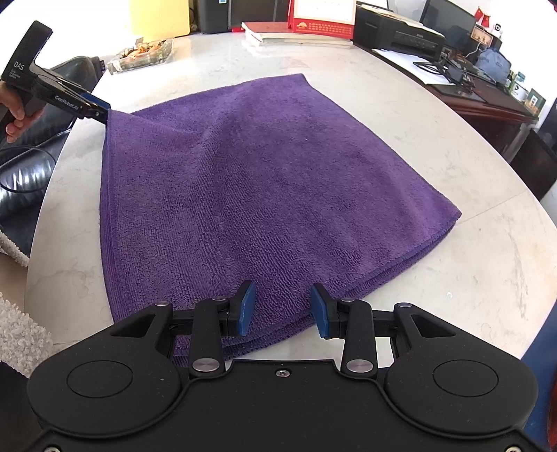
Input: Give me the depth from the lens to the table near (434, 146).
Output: 30.7 cm
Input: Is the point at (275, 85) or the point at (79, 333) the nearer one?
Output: The point at (79, 333)
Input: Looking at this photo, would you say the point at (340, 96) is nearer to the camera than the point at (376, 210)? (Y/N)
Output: N
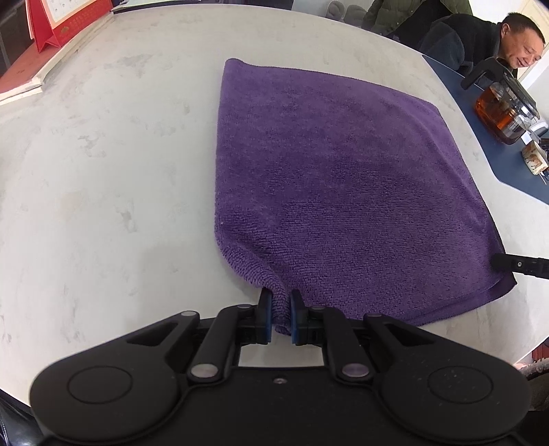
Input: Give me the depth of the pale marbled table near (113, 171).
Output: 18.8 cm
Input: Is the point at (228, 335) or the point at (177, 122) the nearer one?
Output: The point at (228, 335)
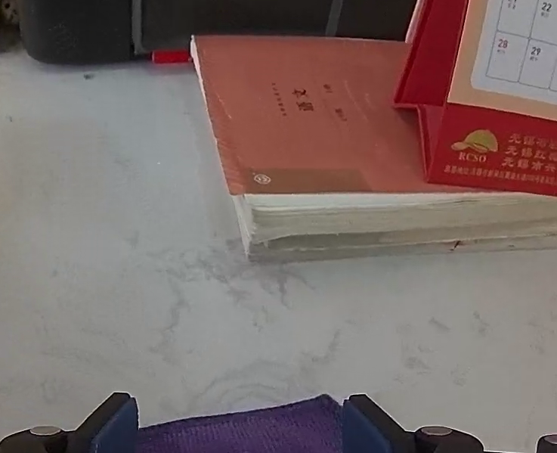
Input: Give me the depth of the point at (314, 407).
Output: 20.4 cm
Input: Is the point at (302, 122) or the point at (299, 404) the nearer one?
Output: The point at (299, 404)
